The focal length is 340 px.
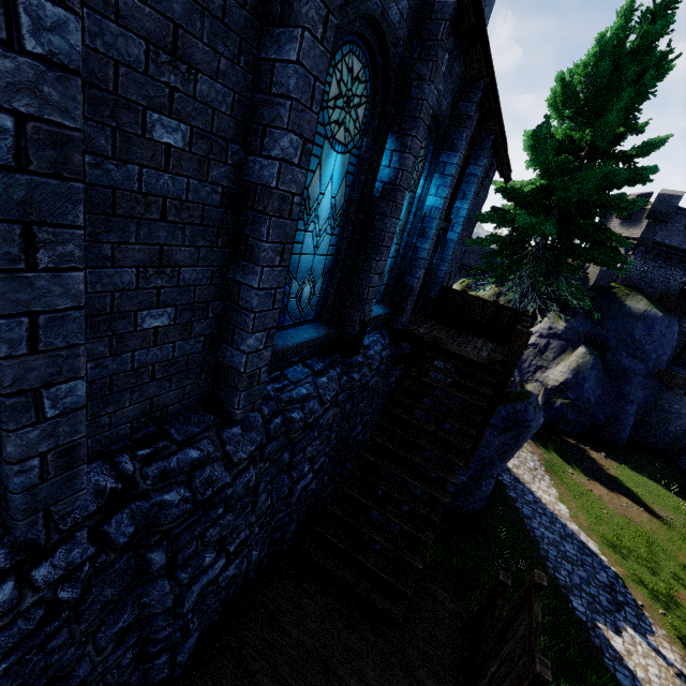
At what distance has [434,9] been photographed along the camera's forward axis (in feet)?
15.8

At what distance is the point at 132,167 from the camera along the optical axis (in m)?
2.44

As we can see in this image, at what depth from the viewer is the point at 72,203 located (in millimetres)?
1856

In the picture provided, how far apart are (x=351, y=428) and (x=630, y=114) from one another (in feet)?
41.7

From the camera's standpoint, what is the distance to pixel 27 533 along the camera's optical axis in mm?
2350

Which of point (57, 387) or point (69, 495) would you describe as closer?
point (57, 387)

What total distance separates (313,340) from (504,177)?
13.7m

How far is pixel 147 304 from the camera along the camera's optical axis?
9.70 feet

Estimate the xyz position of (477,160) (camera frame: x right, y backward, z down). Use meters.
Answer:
(3.99, -10.16, -5.42)

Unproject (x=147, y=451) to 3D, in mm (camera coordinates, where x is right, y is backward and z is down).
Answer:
(-1886, -3307, 1049)

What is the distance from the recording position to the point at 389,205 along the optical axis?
5.67 m

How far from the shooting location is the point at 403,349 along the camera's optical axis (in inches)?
438

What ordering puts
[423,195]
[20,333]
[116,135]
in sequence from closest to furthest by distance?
[20,333]
[116,135]
[423,195]

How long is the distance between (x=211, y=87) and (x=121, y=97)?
29.8 inches

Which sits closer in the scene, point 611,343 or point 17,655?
point 17,655

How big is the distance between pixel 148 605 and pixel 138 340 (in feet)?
9.14

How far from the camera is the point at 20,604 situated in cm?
241

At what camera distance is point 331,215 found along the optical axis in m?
5.05

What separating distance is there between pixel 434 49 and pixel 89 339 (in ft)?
18.9

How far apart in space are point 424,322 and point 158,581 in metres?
9.19

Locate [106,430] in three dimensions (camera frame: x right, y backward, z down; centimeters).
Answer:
(-212, -308, 78)

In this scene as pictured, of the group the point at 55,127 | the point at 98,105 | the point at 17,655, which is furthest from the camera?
the point at 17,655

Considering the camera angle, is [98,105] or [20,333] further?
[98,105]
